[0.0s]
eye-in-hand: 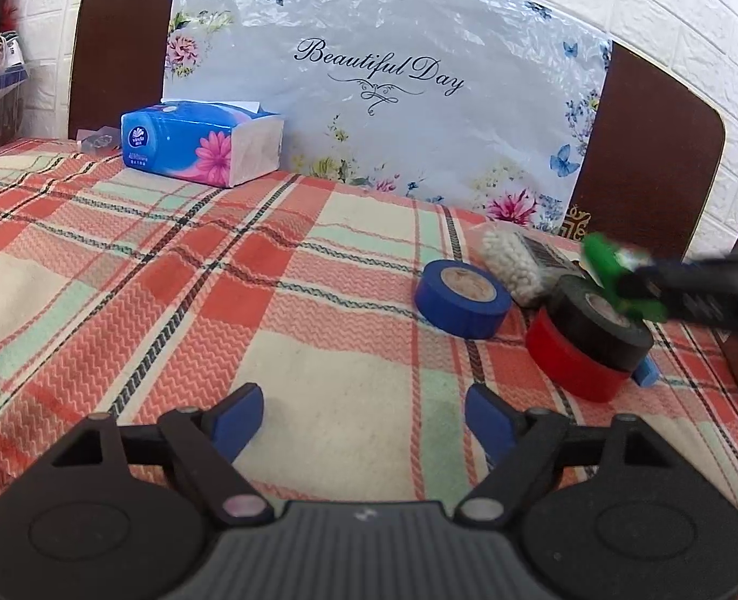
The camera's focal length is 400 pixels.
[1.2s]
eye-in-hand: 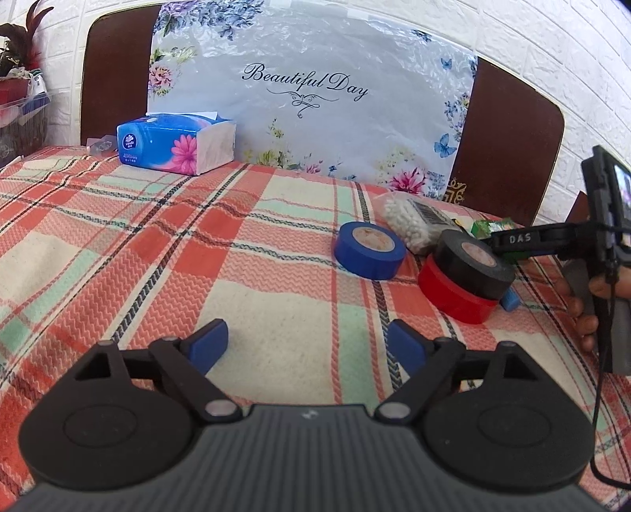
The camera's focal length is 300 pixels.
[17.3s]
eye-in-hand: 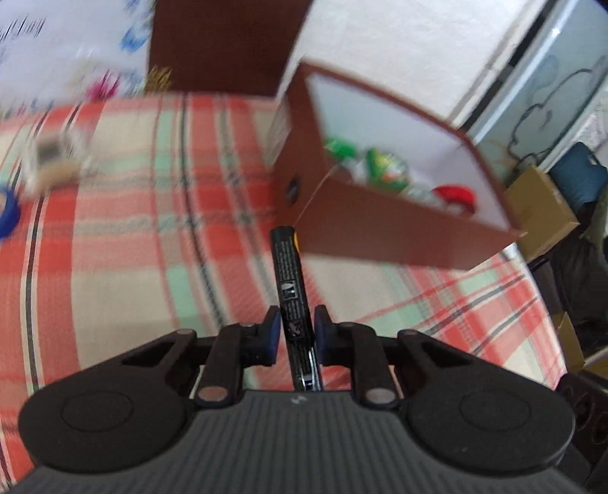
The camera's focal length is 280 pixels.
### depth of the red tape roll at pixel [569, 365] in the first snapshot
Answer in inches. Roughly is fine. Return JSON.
{"estimate_in": 8}

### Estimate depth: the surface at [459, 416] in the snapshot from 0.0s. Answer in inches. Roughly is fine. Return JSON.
{"estimate_in": 7}

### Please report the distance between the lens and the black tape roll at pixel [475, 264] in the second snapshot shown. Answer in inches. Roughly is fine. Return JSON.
{"estimate_in": 8}

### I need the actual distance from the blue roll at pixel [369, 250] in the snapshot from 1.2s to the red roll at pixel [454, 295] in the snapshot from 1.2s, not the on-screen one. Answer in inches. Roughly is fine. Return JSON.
{"estimate_in": 3}

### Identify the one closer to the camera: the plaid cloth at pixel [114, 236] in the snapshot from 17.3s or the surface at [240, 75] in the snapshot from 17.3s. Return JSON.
{"estimate": "plaid cloth at pixel [114, 236] in the snapshot from 17.3s"}

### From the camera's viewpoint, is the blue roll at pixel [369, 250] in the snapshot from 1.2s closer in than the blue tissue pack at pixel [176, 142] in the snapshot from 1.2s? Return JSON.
{"estimate": true}

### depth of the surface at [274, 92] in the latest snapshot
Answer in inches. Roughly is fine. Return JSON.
{"estimate_in": 16}

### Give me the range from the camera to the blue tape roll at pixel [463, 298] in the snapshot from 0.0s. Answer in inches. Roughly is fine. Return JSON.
{"estimate_in": 9}

